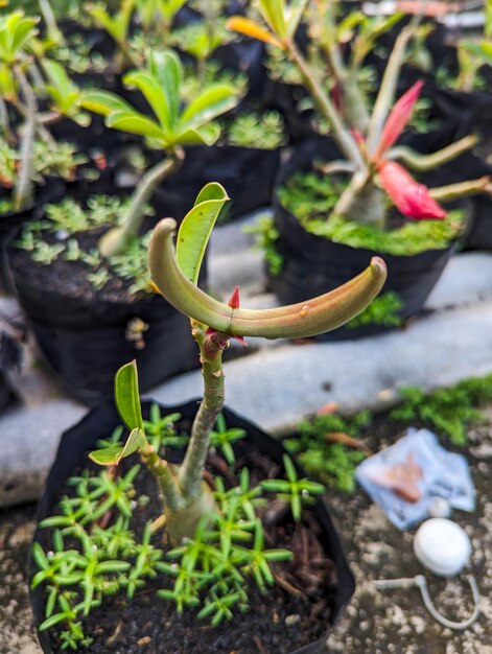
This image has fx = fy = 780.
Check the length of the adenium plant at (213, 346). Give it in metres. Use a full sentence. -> The overall length of the adenium plant at (213, 346) works out to 0.16 meters.
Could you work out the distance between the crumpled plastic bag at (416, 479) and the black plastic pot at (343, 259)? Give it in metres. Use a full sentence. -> The Euclidean distance from the crumpled plastic bag at (416, 479) to the black plastic pot at (343, 259) measures 0.20 meters.
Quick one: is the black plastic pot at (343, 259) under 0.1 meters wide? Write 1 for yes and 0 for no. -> 0
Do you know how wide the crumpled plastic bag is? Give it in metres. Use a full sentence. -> For the crumpled plastic bag, the width is 0.10 meters.
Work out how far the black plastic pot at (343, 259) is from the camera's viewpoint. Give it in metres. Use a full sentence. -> The black plastic pot at (343, 259) lies at roughly 0.68 meters from the camera.
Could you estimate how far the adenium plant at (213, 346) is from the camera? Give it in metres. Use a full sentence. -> The z-distance from the camera to the adenium plant at (213, 346) is 0.38 meters.
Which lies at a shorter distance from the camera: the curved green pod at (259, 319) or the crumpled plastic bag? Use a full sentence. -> Between the curved green pod at (259, 319) and the crumpled plastic bag, the one closer to the camera is the curved green pod.
